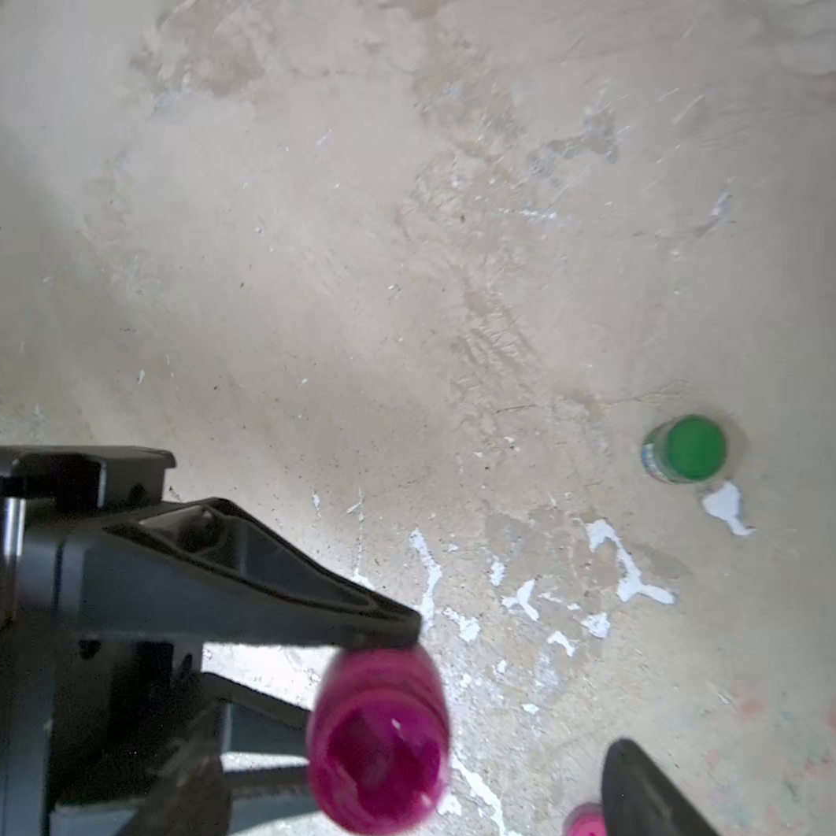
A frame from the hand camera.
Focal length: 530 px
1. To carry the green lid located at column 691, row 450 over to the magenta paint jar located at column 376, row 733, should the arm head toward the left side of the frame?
Yes.
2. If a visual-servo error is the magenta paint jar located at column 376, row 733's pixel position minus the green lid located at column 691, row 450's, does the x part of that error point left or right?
Left.
